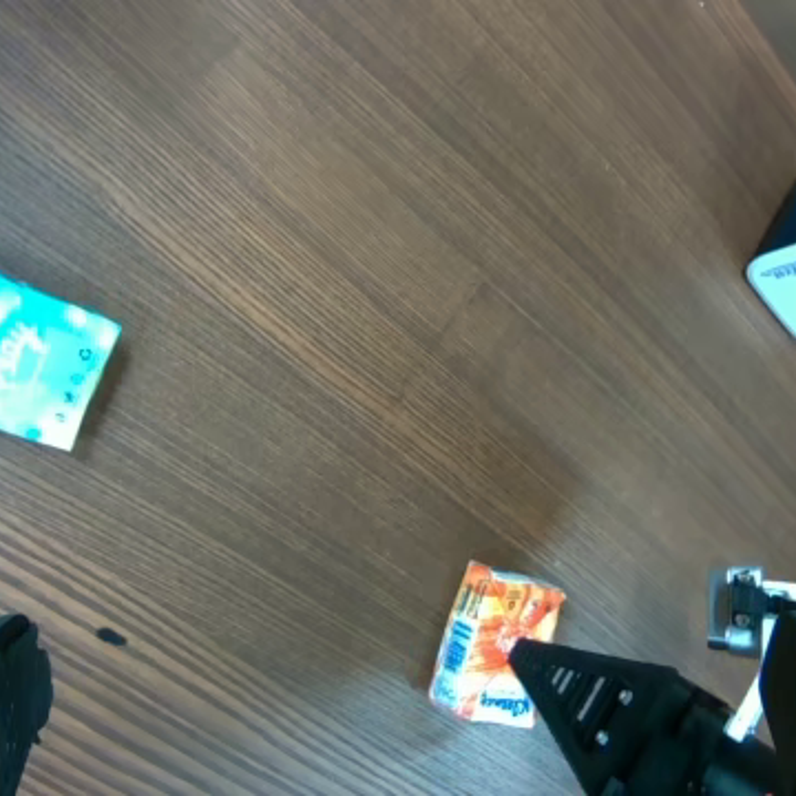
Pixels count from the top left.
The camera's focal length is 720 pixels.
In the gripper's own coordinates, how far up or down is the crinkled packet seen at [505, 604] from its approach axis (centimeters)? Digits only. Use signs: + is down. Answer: 17.6
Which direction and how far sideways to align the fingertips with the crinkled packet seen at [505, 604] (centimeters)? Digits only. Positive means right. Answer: 4.9
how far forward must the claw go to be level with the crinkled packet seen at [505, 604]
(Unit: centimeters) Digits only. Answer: 20.5
